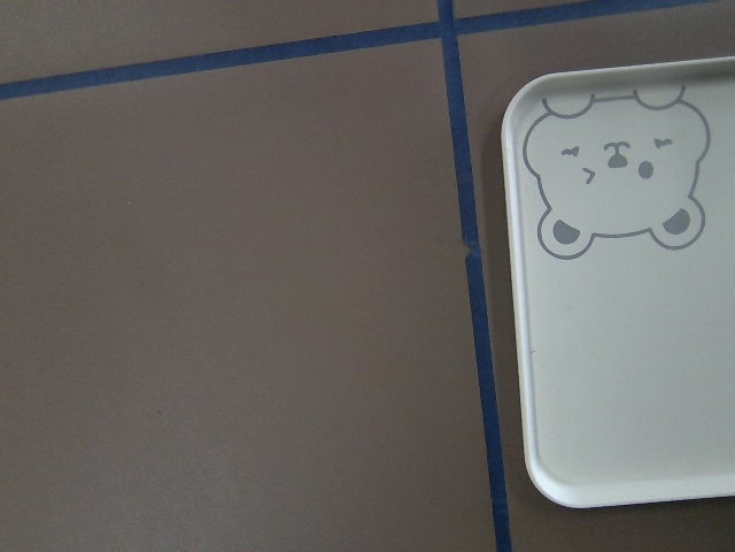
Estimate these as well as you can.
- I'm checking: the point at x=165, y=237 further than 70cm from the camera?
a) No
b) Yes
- a
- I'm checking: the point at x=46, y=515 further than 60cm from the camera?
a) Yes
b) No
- b
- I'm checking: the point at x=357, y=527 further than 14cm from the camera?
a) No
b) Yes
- b
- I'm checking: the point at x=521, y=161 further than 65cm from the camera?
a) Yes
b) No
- b
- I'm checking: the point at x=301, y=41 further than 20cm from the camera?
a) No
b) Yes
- b
